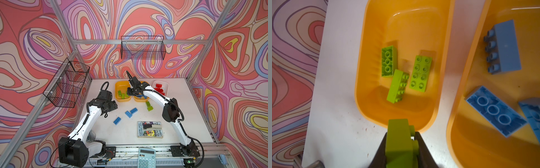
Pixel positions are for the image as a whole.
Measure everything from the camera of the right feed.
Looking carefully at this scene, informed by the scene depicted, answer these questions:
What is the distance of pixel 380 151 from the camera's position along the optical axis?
0.224 feet

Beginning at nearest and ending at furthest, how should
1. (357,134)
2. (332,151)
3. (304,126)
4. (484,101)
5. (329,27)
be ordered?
(484,101) → (357,134) → (332,151) → (329,27) → (304,126)

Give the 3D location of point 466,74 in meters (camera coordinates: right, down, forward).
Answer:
(0.081, -0.010, 0.116)

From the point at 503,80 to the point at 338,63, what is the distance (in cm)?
41.9

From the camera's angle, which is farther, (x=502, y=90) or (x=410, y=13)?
(x=410, y=13)

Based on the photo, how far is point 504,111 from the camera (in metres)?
0.133

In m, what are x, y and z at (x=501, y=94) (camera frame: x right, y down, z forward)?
(0.160, 0.017, 0.148)

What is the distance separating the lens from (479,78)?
6.25 inches

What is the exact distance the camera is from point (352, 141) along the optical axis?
0.938 ft

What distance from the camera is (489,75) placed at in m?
0.154

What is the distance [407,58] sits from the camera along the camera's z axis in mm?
217

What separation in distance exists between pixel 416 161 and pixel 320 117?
436mm

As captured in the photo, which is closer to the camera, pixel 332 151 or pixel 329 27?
pixel 332 151

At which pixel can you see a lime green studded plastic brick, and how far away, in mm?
[397, 131], 81 mm

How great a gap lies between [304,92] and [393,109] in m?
0.450

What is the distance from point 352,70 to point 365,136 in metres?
0.186

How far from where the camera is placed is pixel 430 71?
0.193 metres

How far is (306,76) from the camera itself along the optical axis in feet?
1.330
